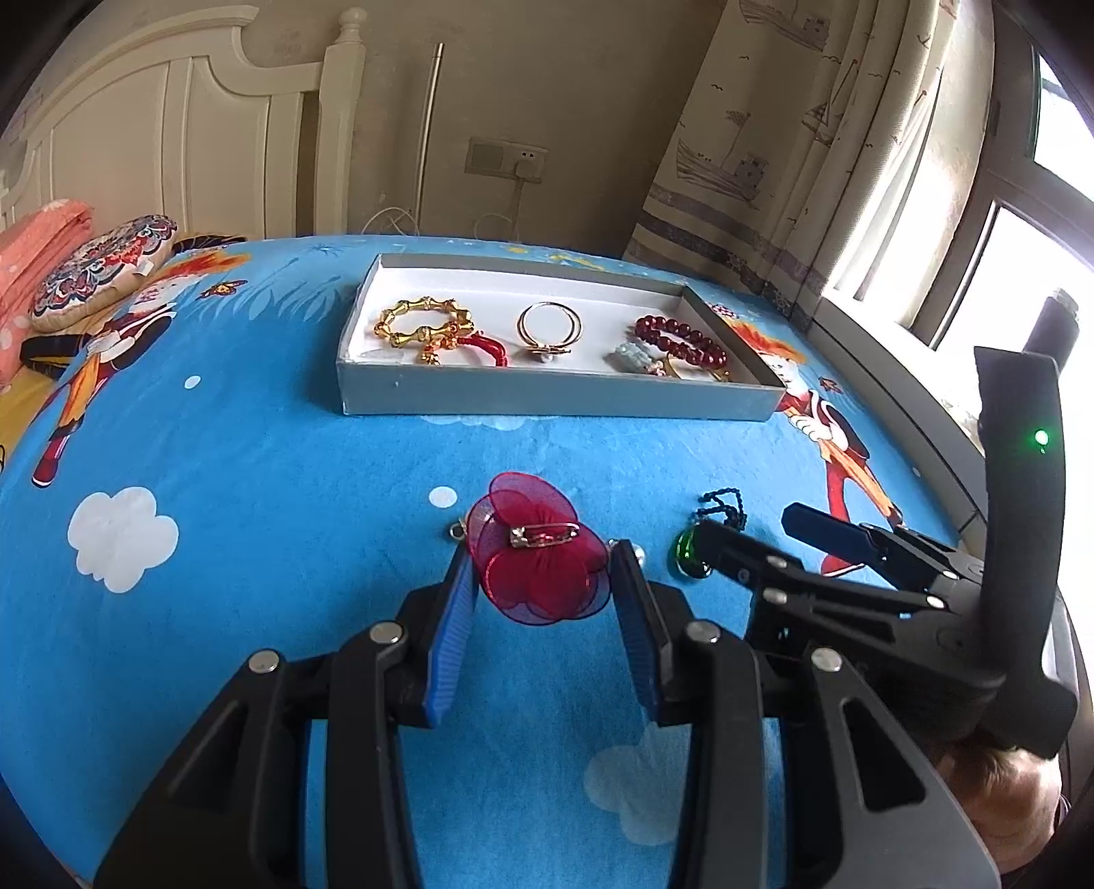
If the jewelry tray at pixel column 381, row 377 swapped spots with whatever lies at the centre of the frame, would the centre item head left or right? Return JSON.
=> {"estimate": "left"}
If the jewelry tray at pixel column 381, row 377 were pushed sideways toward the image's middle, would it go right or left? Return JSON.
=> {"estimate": "right"}
